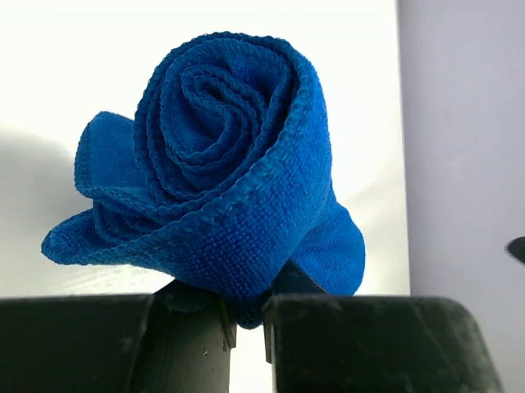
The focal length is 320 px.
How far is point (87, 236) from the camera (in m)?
0.099
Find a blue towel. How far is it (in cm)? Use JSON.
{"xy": [207, 204], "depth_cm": 6.9}
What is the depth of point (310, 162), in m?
0.080
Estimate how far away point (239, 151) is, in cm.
8.5
